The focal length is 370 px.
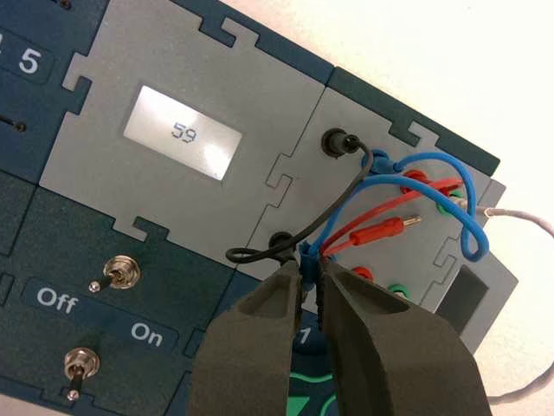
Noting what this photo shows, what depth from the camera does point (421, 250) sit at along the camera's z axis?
19.5 cm

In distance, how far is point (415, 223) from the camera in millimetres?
189

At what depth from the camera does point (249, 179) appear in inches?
7.08

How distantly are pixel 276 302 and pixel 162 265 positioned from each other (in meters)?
0.105

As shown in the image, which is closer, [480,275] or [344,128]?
[344,128]

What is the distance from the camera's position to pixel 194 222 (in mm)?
182

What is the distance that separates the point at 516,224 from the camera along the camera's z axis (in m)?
0.201

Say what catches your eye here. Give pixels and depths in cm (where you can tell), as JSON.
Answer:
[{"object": "blue wire", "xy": [434, 192]}, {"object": "black plug", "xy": [338, 144], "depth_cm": 16.6}, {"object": "grey socket panel", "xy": [312, 187], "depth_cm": 18.3}]

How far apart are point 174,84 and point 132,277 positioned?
0.310 ft

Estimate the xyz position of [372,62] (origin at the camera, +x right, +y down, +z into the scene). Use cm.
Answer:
(4.6, -7.0, 17.5)

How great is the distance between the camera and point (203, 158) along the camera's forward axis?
0.579 feet

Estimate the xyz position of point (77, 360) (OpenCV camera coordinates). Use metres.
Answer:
(-0.098, 0.076, 0.184)

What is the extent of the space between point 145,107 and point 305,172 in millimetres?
80

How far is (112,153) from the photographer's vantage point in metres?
0.172

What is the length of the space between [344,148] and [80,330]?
0.159 metres

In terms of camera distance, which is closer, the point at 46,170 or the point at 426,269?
the point at 46,170

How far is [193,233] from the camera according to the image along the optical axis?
0.183 meters
